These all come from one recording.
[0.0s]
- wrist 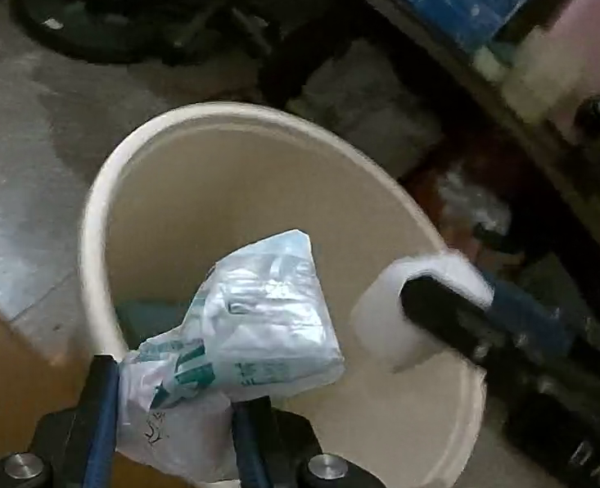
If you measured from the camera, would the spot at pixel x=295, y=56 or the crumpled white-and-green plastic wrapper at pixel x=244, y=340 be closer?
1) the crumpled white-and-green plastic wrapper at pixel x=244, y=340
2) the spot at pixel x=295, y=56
1

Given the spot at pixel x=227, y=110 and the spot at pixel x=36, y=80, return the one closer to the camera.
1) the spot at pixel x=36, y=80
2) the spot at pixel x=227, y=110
2

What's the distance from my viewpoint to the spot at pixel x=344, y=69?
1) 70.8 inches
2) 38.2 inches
2

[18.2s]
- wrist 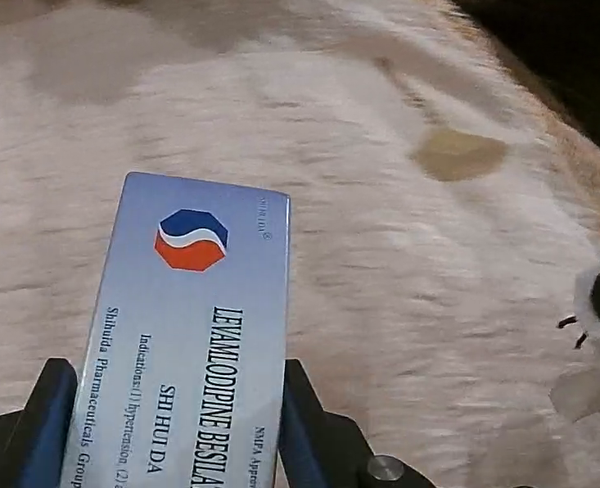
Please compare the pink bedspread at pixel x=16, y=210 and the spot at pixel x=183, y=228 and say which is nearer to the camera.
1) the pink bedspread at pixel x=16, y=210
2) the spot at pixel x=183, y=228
2

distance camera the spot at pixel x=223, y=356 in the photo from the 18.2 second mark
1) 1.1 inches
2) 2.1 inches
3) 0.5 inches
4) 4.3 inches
4

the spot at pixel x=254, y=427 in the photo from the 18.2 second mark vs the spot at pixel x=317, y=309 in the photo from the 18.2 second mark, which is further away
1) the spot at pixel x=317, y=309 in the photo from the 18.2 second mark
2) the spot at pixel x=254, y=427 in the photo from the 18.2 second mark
1

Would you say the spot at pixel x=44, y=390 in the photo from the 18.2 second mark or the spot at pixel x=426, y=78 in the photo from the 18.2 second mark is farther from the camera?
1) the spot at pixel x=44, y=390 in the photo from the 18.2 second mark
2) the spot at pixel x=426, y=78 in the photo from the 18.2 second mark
2

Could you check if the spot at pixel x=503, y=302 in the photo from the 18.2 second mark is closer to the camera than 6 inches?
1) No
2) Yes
1

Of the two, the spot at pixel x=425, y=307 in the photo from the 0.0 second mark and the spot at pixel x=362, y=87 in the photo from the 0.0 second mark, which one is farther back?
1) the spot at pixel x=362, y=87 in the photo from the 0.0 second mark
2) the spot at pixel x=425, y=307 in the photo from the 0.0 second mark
1

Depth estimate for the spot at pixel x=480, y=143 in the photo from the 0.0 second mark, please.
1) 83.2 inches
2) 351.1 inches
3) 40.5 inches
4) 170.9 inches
3

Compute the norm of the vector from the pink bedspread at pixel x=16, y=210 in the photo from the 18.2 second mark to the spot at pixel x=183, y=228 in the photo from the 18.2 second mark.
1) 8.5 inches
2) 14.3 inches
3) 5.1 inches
3

